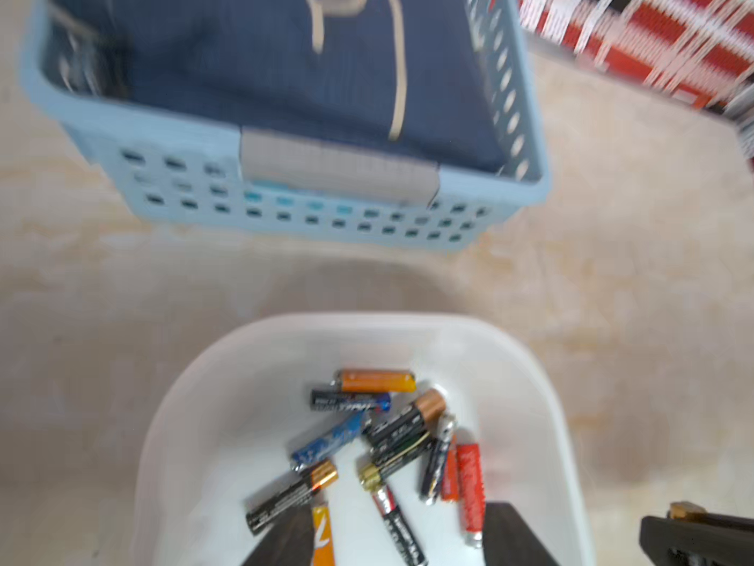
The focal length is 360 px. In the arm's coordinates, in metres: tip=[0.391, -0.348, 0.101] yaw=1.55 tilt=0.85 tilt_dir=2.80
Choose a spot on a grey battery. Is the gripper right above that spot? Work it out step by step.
Grey battery: at (446, 423)
Spot straight below the gripper: (331, 488)
Error right in the image ≈ 0.059 m
Error up in the image ≈ 0.030 m
Image right, in the arm's axes = (cos(yaw), sin(yaw)) = (cos(1.55), sin(1.55)) = (0.021, 1.000)
Image up, in the arm's axes = (-sin(yaw), cos(yaw)) = (-1.000, 0.021)
Move = error right · image right + error up · image up = 0.059 · (0.021, 1.000) + 0.030 · (-1.000, 0.021) = (-0.029, 0.060) m
Target = tip + move = (0.391, -0.348) + (-0.029, 0.060) = (0.362, -0.288) m
Distance to move = √((-0.029)² + 0.060²) = 0.067 m
Lined up (within 0.02 m)? 0.067 ≥ 0.02, so no
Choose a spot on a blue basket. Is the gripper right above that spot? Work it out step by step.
Blue basket: at (182, 175)
Spot straight below the gripper: (331, 488)
Error right in the image ≈ -0.080 m
Error up in the image ≈ 0.123 m
Image right, in the arm's axes = (cos(yaw), sin(yaw)) = (cos(1.55), sin(1.55)) = (0.021, 1.000)
Image up, in the arm's axes = (-sin(yaw), cos(yaw)) = (-1.000, 0.021)
Move = error right · image right + error up · image up = -0.080 · (0.021, 1.000) + 0.123 · (-1.000, 0.021) = (-0.125, -0.077) m
Target = tip + move = (0.391, -0.348) + (-0.125, -0.077) = (0.266, -0.425) m
Distance to move = √((-0.125)² + (-0.077)²) = 0.147 m
Lined up (within 0.02 m)? 0.147 ≥ 0.02, so no
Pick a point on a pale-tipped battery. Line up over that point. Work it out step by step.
Pale-tipped battery: at (321, 448)
Spot straight below the gripper: (331, 488)
Error right in the image ≈ -0.007 m
Error up in the image ≈ 0.018 m
Image right, in the arm's axes = (cos(yaw), sin(yaw)) = (cos(1.55), sin(1.55)) = (0.021, 1.000)
Image up, in the arm's axes = (-sin(yaw), cos(yaw)) = (-1.000, 0.021)
Move = error right · image right + error up · image up = -0.007 · (0.021, 1.000) + 0.018 · (-1.000, 0.021) = (-0.018, -0.007) m
Target = tip + move = (0.391, -0.348) + (-0.018, -0.007) = (0.373, -0.355) m
Distance to move = √((-0.018)² + (-0.007)²) = 0.019 m
Lined up already (within 0.02 m)? 0.019 < 0.02, so yes
